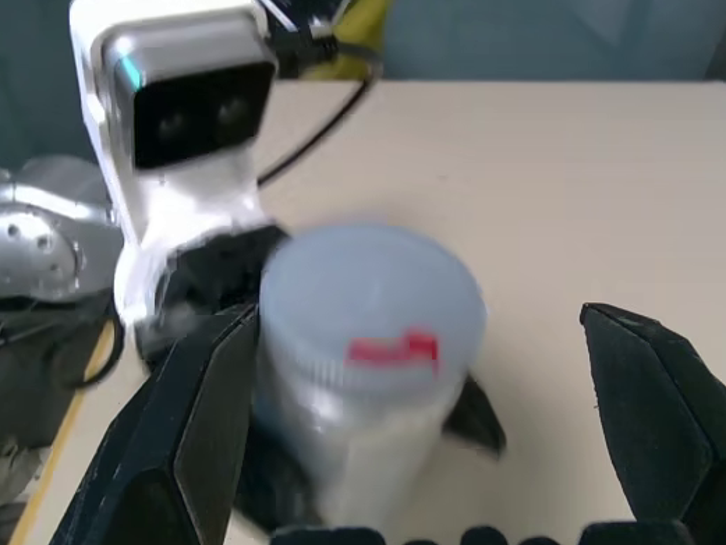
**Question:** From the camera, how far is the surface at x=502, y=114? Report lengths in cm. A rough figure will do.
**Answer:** 57

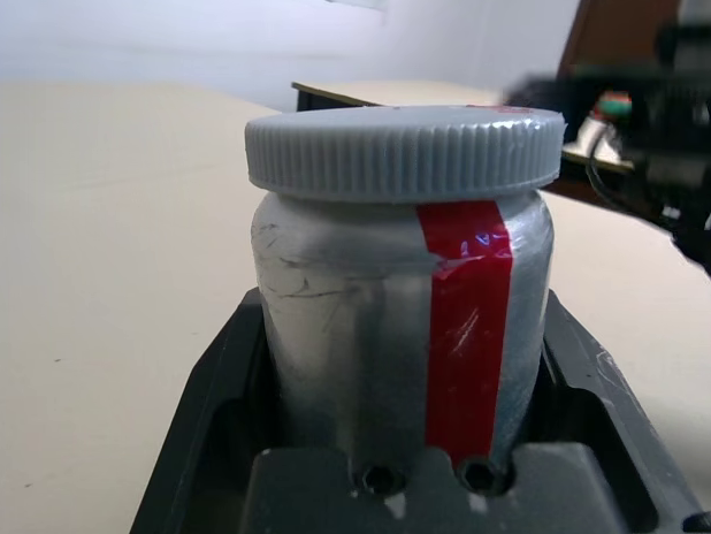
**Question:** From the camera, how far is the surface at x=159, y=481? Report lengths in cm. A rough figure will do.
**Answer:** 7

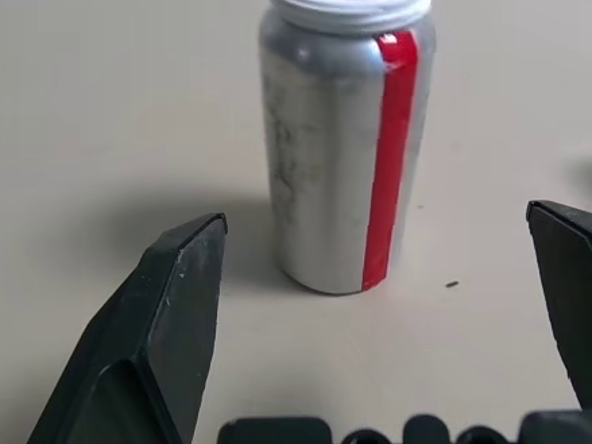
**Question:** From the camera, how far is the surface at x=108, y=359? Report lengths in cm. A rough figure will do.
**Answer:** 8

